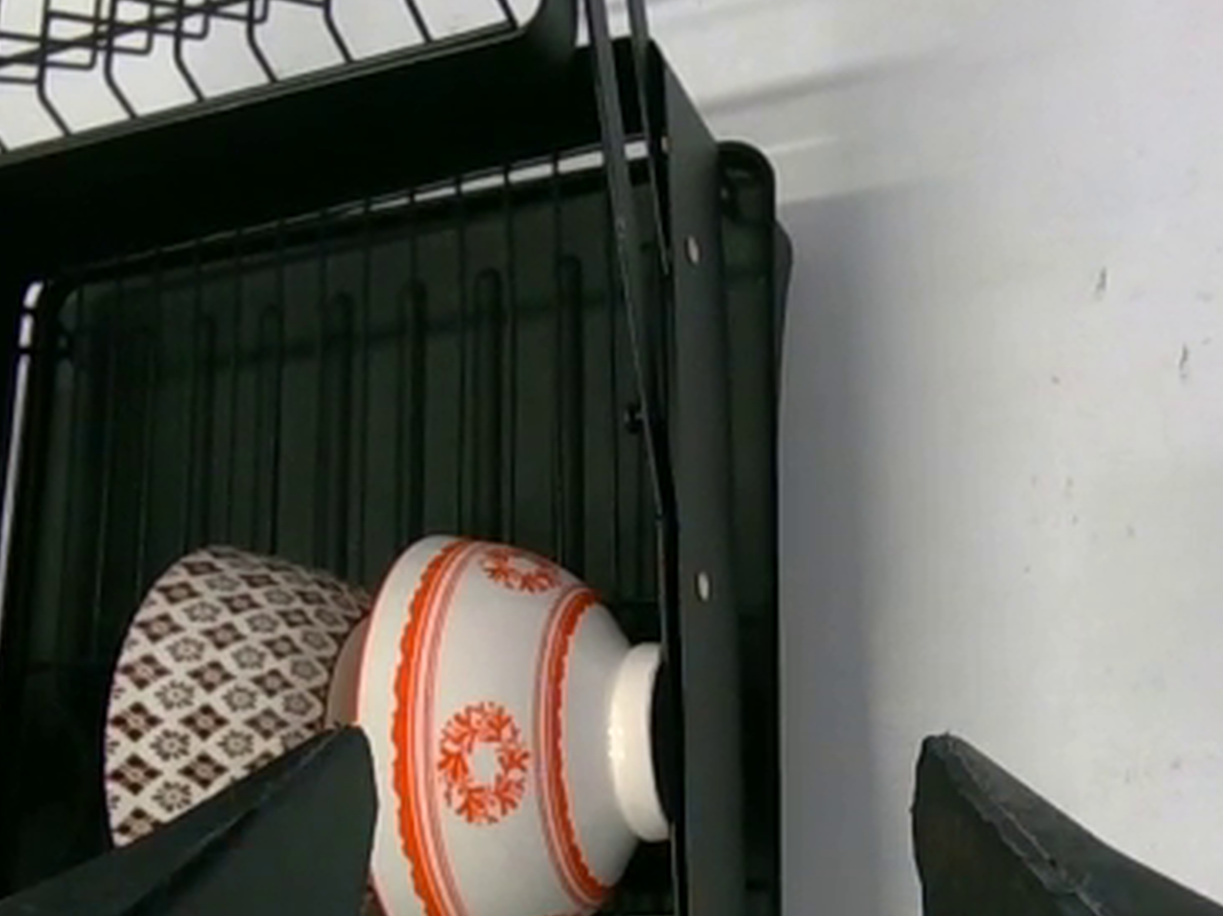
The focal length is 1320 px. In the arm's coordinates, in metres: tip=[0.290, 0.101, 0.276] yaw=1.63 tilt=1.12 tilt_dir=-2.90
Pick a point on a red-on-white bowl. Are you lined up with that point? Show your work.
Red-on-white bowl: at (502, 683)
Where the gripper would land if it went straight down: (989, 842)
Error right in the image ≈ -0.087 m
Error up in the image ≈ 0.033 m
Image right, in the arm's axes = (cos(yaw), sin(yaw)) = (cos(1.63), sin(1.63)) = (-0.059, 0.998)
Image up, in the arm's axes = (-sin(yaw), cos(yaw)) = (-0.998, -0.059)
Move = error right × image right + error up × image up = -0.087 × (-0.059, 0.998) + 0.033 × (-0.998, -0.059) = (-0.028, -0.089) m
New position = tip + move = (0.290, 0.101) + (-0.028, -0.089) = (0.262, 0.012) m
Distance to move = √((-0.028)² + (-0.089)²) = 0.093 m
Lined up (within 0.02 m)? 0.093 ≥ 0.02, so no
